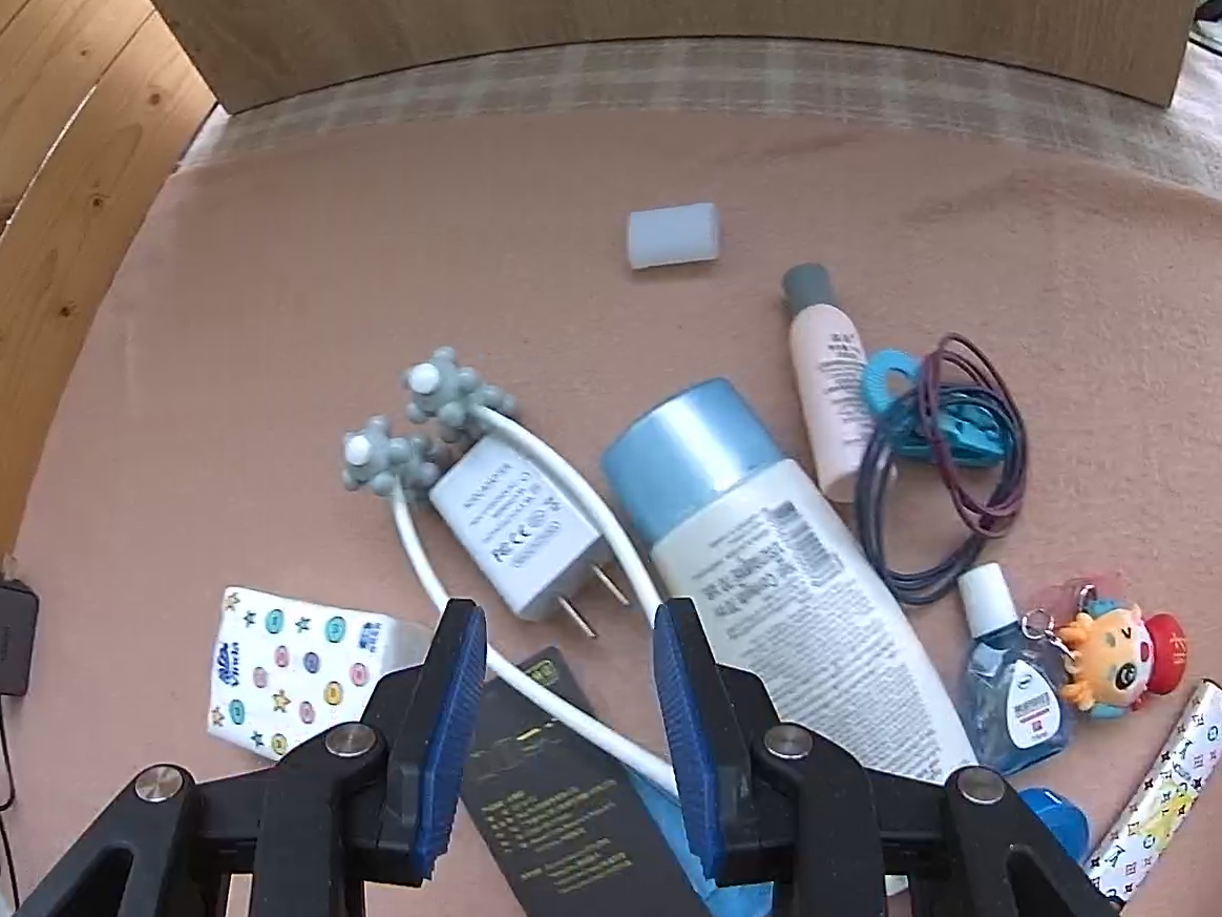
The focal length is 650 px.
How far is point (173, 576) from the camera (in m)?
0.235
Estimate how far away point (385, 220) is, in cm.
25.6
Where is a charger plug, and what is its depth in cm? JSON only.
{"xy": [538, 548], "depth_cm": 16.2}
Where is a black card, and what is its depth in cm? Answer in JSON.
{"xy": [584, 857], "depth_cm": 14.8}
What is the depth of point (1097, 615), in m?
0.123
